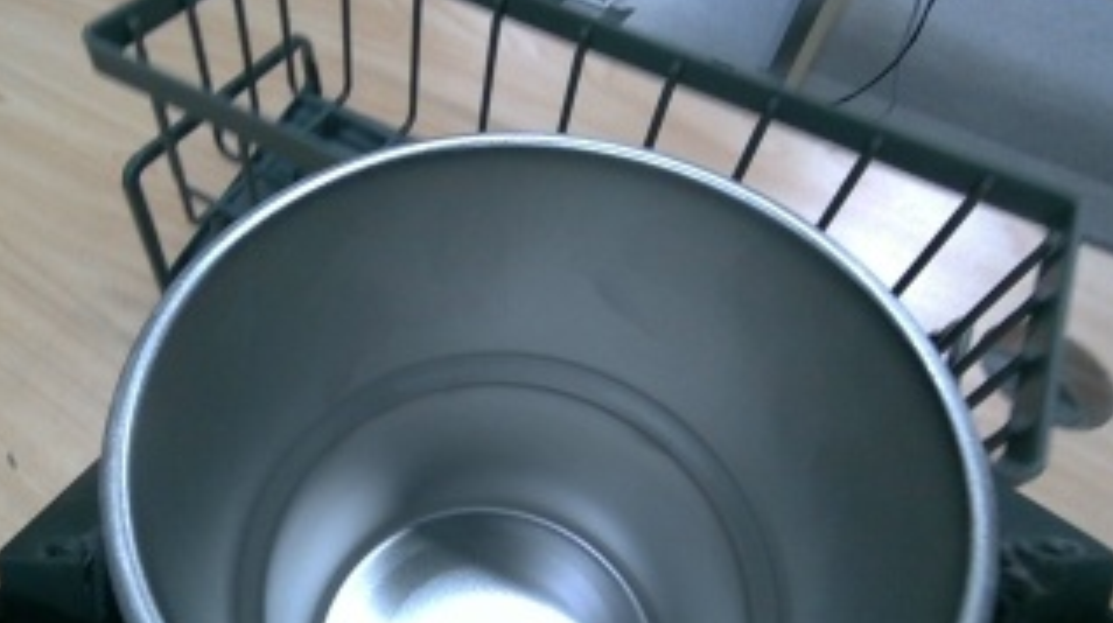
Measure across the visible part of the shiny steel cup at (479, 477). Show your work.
Real size ≈ 6.9 cm
Opposite edges: (103, 477), (988, 477)
Apparent size = 988 − 103 = 885 px
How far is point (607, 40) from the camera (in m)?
0.21
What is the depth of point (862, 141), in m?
0.20
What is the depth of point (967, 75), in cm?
154.1
